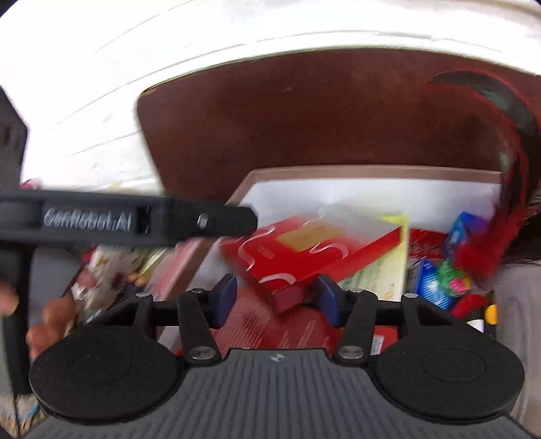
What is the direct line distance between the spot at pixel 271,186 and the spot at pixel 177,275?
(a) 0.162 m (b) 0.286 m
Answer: a
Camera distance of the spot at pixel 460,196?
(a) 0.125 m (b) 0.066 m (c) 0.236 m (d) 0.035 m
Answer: c
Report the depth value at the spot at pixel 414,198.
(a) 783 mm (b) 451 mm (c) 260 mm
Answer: c
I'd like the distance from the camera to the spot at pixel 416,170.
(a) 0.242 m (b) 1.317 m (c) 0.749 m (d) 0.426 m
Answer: a
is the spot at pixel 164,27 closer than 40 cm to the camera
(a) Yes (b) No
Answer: a
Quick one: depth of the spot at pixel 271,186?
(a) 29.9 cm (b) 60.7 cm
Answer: a
